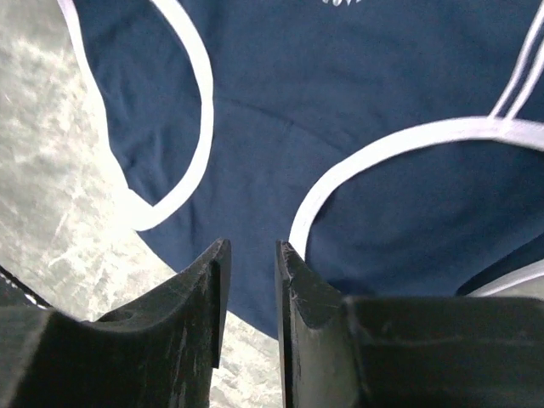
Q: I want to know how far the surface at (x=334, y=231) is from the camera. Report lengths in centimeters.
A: About 17.5 cm.
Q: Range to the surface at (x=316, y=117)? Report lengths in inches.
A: About 6.6 in.
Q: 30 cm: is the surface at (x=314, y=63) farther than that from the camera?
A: No.
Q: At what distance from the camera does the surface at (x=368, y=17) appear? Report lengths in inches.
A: About 6.0 in.
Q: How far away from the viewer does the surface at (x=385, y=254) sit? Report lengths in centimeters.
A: About 16.8 cm.
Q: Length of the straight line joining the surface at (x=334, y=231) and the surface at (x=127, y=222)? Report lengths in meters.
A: About 0.128 m.
